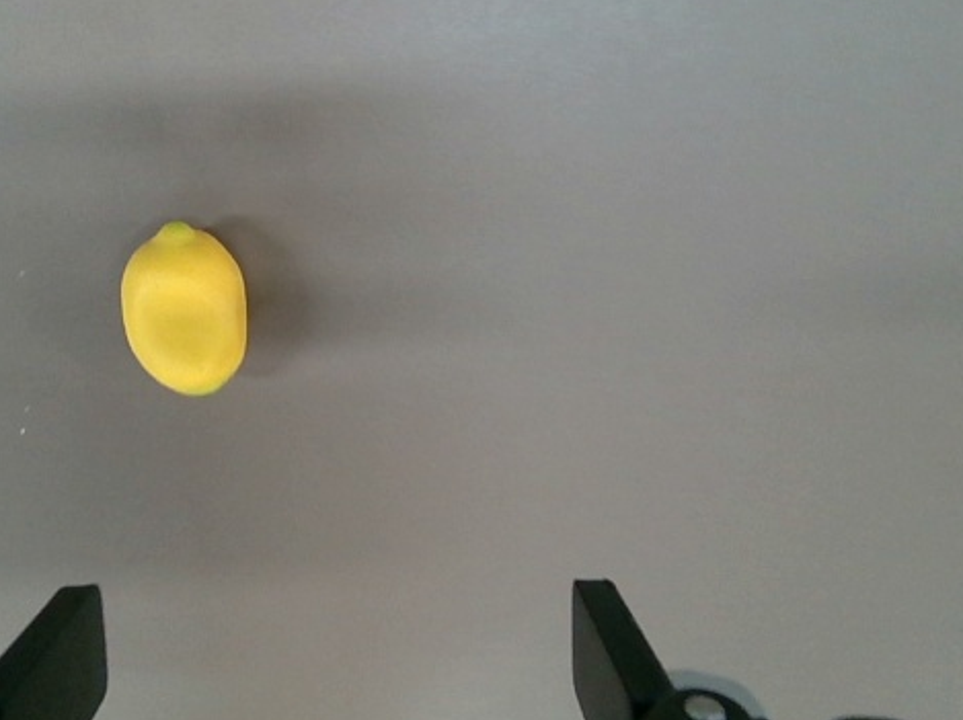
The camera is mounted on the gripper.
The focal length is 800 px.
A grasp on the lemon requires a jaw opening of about 2 inches.
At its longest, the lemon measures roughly 3 inches.
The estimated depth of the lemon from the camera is 15 inches.
